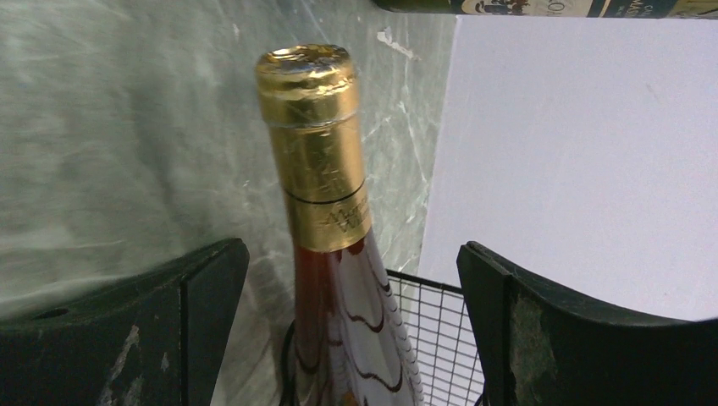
- Under the convention that brightness falls off with distance from the lens in a depth image, which object shows up more dimly, the gold foil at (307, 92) or the bottle at (357, 365)?
- The bottle
- If the camera may only move in a straight line, which of the gold foil or the bottle at (357, 365) is the longer trip to bump?
- The bottle
